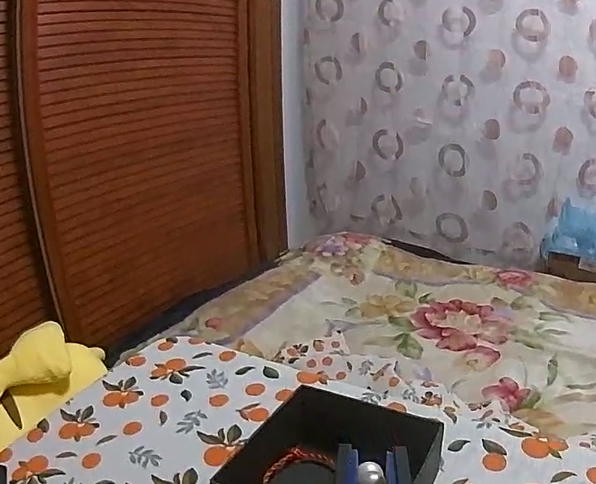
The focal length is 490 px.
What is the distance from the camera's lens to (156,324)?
3.740ft

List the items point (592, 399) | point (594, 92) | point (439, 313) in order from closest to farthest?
point (592, 399)
point (439, 313)
point (594, 92)

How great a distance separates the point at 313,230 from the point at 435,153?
80.0 cm

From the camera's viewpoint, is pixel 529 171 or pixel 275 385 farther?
pixel 529 171

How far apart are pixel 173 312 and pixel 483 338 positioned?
768mm

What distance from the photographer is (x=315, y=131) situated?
96.30 inches

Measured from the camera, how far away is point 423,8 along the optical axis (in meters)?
1.98

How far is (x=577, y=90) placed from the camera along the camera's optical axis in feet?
5.65

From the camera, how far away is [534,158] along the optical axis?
1.90 meters

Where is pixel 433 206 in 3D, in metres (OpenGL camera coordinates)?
(0.624, 0.177, -2.214)

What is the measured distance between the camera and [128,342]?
42.30 inches

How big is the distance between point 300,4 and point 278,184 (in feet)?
3.12

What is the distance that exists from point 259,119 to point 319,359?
2.710ft

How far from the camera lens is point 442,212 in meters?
2.19

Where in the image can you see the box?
(327,442)

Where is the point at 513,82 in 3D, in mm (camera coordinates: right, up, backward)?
(880, 725, -1863)

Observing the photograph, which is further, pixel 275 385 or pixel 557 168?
pixel 557 168

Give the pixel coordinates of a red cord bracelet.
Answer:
[296, 470]

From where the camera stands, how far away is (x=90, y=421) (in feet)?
1.51

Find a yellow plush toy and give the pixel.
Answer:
(5, 395)
